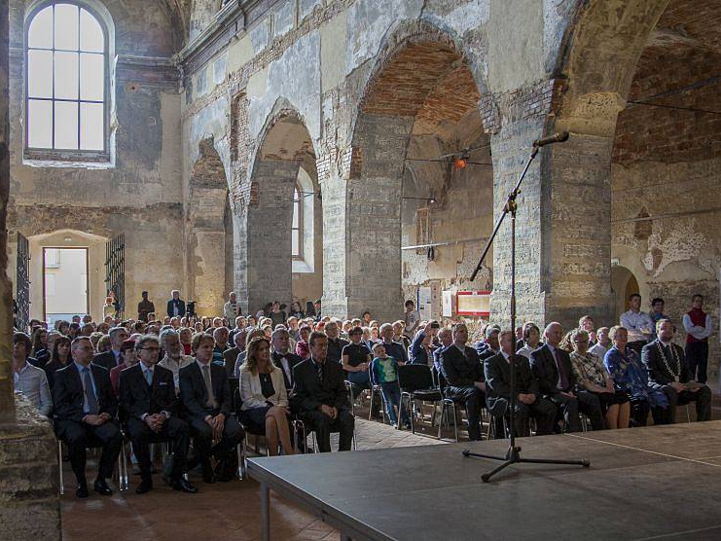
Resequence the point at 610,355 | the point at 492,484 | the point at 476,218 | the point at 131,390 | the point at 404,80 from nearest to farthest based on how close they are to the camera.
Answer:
the point at 492,484
the point at 131,390
the point at 610,355
the point at 404,80
the point at 476,218

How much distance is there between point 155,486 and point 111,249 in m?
16.6

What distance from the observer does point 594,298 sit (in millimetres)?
10233

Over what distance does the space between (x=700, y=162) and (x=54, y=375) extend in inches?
460

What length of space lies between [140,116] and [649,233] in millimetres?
14811

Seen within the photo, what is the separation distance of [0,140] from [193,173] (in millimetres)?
20380

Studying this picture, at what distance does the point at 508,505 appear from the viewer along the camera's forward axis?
11.8 ft

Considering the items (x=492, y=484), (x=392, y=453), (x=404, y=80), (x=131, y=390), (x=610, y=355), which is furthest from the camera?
(x=404, y=80)

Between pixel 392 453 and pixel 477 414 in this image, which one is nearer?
pixel 392 453

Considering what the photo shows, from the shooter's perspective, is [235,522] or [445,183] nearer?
[235,522]

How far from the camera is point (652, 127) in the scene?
15437mm

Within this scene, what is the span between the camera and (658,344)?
28.3 ft

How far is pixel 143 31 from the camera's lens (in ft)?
78.1

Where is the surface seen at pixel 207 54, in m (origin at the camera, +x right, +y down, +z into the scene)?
(-4.04, -5.72, 21.88)

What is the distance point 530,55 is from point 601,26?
94 centimetres

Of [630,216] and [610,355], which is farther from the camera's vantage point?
[630,216]

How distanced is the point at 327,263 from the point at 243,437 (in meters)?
8.74

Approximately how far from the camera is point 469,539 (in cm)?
310

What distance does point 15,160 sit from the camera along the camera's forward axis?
22.6 meters

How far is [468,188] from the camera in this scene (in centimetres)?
2034

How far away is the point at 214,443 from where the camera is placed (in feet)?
23.1

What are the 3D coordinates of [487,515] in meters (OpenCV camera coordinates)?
(0.53, 1.02, 3.43)

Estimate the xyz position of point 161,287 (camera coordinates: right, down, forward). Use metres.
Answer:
(-5.75, 0.49, 23.86)
